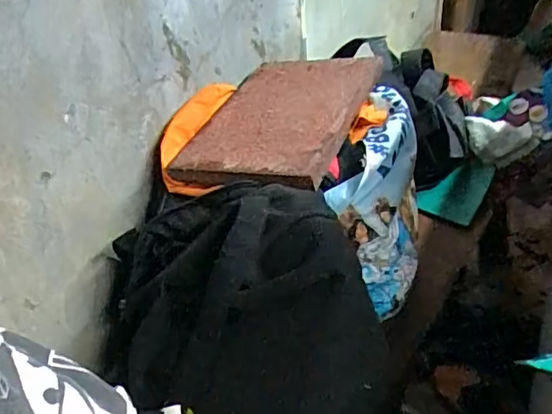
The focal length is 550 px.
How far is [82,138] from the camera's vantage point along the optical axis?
1.869 ft

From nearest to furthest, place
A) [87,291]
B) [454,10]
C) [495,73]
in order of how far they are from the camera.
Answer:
[87,291] < [495,73] < [454,10]

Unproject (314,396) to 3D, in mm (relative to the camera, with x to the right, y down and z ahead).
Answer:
(35, 171, 496)

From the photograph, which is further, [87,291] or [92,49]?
[87,291]

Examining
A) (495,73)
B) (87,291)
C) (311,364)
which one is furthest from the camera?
(495,73)

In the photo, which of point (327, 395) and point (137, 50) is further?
point (137, 50)

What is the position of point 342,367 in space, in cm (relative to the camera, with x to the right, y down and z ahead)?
(5.9, 14.3, 49.0)

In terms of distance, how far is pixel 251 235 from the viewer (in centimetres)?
49.9

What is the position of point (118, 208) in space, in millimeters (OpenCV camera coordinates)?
(-186, 2, 643)

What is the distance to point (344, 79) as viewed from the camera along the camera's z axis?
2.323 ft

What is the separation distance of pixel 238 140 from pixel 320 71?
0.622 ft

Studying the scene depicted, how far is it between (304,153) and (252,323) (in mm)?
192

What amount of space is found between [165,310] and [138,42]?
0.953 feet

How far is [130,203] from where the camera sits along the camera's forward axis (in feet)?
2.162

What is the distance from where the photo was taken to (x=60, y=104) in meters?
0.536

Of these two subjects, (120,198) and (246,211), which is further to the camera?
(120,198)

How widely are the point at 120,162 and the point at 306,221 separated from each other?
25.3 centimetres

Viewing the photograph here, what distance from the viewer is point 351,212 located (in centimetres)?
58.4

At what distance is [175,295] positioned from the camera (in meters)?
0.534

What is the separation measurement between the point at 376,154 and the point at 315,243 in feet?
0.496

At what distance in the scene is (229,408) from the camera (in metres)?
0.517

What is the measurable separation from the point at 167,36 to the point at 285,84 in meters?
0.163

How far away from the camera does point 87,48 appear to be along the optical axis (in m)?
0.541
